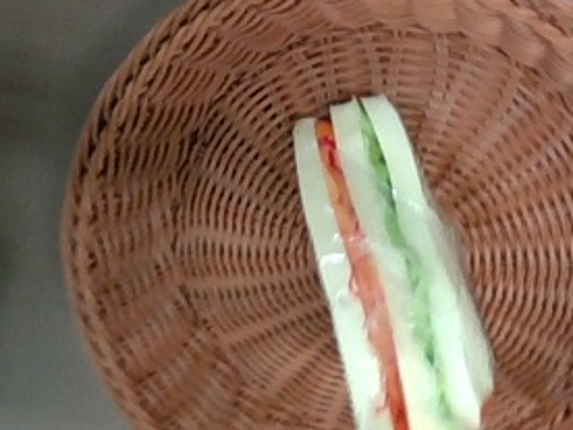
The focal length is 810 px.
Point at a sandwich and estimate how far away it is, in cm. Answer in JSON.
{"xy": [391, 281], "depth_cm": 30.8}
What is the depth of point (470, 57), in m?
0.358
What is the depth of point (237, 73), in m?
0.374
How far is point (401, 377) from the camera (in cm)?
29.3
